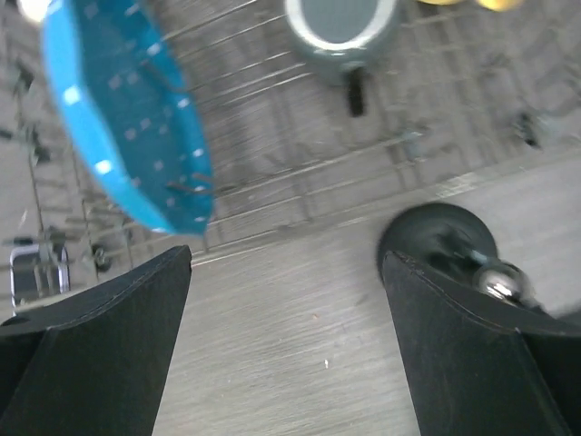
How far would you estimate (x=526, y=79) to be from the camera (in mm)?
341

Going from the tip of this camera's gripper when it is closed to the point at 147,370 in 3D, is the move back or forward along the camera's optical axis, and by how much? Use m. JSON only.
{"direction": "back", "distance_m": 0.042}

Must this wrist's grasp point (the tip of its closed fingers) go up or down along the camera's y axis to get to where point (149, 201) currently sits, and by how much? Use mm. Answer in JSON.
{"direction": "up", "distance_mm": 28}

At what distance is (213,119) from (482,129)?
0.286m

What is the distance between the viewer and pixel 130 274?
0.112m

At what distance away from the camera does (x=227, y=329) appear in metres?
0.394

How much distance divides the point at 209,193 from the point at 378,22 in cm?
20.0

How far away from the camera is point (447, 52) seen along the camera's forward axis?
356mm

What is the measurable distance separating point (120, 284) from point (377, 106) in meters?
0.330

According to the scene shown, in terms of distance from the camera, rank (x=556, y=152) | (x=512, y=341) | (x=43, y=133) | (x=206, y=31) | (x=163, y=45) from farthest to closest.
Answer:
(x=43, y=133)
(x=206, y=31)
(x=556, y=152)
(x=163, y=45)
(x=512, y=341)

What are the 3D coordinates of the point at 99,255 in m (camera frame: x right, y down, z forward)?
(-0.219, 0.043, 0.402)

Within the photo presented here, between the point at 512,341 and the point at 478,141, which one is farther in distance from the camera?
the point at 478,141

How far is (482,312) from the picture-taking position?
0.273ft

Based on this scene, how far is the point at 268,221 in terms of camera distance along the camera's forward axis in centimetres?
39.1

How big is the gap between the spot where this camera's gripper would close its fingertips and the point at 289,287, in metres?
0.240

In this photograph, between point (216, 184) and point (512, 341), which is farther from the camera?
point (216, 184)

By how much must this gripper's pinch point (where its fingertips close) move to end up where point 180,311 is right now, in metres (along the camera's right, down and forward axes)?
(-0.041, 0.019, -0.010)

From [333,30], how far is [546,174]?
0.248 metres

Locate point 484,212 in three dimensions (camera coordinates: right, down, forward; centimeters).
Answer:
(18.9, -0.5, 34.7)

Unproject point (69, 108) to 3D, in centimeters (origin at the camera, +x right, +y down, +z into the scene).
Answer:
(-11.3, -5.6, 17.9)

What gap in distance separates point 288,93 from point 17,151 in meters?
0.371

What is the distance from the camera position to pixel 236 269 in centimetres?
39.5

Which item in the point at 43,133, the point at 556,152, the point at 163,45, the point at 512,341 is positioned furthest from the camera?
the point at 43,133

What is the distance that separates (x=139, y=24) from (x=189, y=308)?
0.285 metres

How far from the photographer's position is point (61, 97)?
0.178 metres

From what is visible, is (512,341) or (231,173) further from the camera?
(231,173)

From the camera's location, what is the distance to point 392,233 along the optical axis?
351mm
